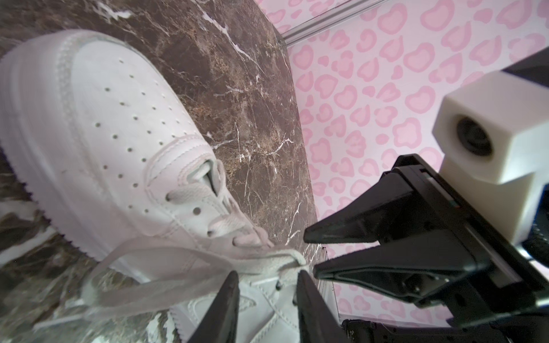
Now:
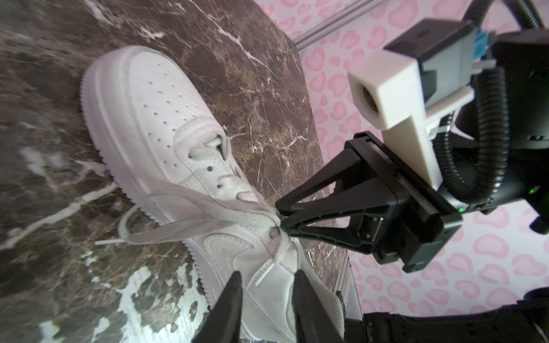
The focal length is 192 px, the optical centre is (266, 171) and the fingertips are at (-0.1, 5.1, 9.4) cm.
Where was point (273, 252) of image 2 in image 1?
[278, 306]
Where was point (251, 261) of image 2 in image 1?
[251, 321]
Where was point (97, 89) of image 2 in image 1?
[16, 97]
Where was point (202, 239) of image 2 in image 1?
[187, 301]
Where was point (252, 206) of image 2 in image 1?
[252, 252]
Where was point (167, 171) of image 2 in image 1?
[135, 219]
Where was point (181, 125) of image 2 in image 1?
[155, 152]
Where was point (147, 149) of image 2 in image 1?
[103, 190]
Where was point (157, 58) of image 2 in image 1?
[119, 51]
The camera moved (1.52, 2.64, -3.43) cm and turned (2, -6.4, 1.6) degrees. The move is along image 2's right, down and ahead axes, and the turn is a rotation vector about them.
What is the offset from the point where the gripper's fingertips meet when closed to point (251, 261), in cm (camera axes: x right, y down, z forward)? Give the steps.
Same point in image 1: (251, 321)
Lens distortion: small
Corrected for the turn = (251, 321) rotated by (-2, 6.4, -1.6) degrees = (277, 332)
Shift in y = 332 − 261 = 71 px
Pixels from centre = 332 − 171 = 161 px
Depth = (focal length × move down − pixels from centre × move ahead) / shift = (192 × 2.64 − 161 × (-3.43)) / 71 = (506.88 − (-552.23)) / 71 = 1059.11 / 71 = 14.9 cm
Right of the camera ≈ -1.2 cm
Down from the camera ≈ 6.5 cm
Offset = (right, down, depth) − fingertips = (-1.2, 6.5, 14.9) − (-0.1, 5.1, 9.4) = (-1.1, 1.4, 5.5) cm
If I closed now, would that point be between the fingertips? no
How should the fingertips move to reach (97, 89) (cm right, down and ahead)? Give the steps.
Same point in image 1: (16, 97)
Lens distortion: small
Corrected for the turn = (16, 97) rotated by (-2, 6.4, -1.6) degrees = (67, 119)
Shift in x = 67 − 97 = -30 px
Pixels from centre = 67 − 266 = -199 px
Depth = (focal length × move right − pixels from centre × move ahead) / shift = (192 × 1.52 − (-199) × (-3.43)) / (-30) = (291.84 − 682.57) / (-30) = -390.73 / (-30) = 13.0 cm
Right of the camera ≈ -11.4 cm
Down from the camera ≈ -5.2 cm
Offset = (right, down, depth) − fingertips = (-11.4, -5.2, 13.0) − (-0.1, 5.1, 9.4) = (-11.3, -10.3, 3.6) cm
If I closed now, would that point be between the fingertips? no
